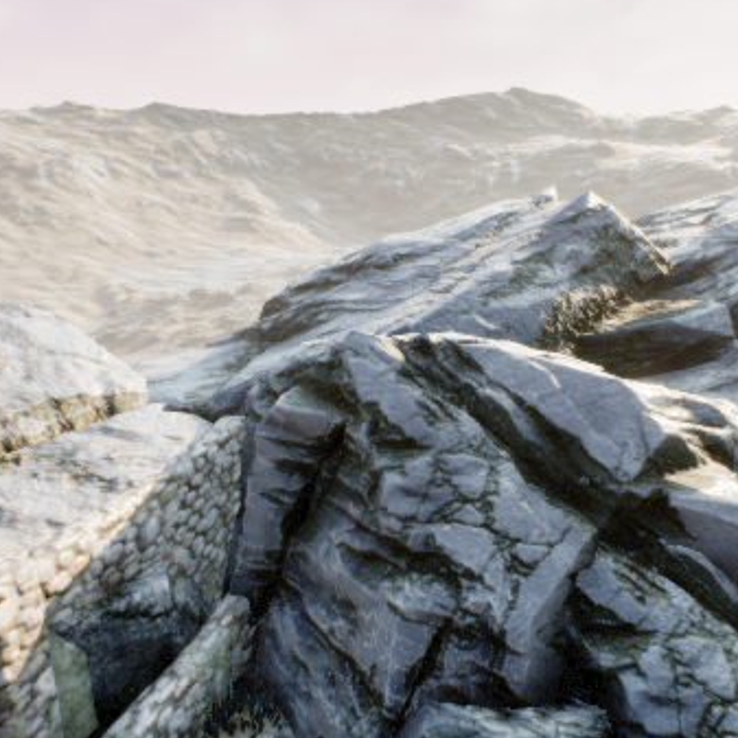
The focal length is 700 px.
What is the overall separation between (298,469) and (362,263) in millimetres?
9658

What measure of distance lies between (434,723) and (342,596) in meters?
2.09

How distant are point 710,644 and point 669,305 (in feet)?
30.6

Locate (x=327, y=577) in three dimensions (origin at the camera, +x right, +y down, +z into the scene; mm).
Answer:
(-528, 2753, 9536)

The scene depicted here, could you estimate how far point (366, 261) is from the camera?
18796mm

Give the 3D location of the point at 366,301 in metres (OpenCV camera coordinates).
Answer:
(-0.01, -1.66, 16.82)

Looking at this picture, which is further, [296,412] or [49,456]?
[49,456]

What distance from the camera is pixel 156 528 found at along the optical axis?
996 centimetres

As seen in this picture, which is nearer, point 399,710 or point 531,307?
point 399,710

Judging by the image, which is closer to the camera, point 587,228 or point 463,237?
point 587,228

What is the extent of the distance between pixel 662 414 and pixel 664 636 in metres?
3.04

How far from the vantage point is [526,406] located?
31.1ft

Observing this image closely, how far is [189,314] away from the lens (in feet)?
256

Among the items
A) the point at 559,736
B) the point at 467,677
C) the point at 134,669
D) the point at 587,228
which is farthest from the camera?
the point at 587,228

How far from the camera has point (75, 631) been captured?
828cm

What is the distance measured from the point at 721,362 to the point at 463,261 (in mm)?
5911

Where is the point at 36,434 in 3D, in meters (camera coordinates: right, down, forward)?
(-6.26, 1.21, 13.71)

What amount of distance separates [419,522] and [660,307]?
31.7ft

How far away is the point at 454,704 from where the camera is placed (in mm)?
7745

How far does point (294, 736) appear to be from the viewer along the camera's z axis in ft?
30.1

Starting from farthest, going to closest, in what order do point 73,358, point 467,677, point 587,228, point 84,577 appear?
point 73,358, point 587,228, point 84,577, point 467,677

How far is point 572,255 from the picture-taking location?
15.0m

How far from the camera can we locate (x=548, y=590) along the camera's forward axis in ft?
25.2
